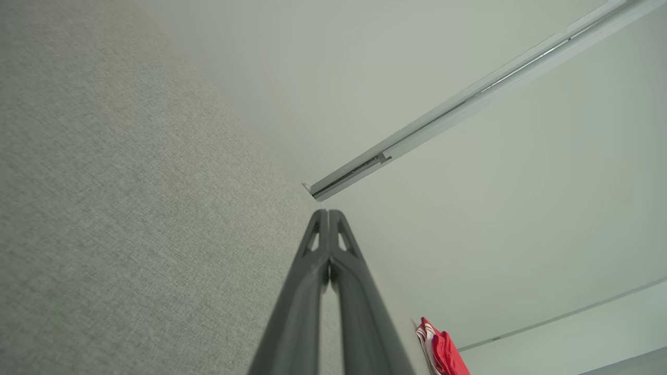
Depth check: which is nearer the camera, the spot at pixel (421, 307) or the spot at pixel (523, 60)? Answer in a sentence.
The spot at pixel (523, 60) is closer to the camera.

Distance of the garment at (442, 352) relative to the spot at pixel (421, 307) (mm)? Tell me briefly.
Approximately 532 mm.

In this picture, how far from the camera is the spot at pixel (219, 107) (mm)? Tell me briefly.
Around 354 mm.

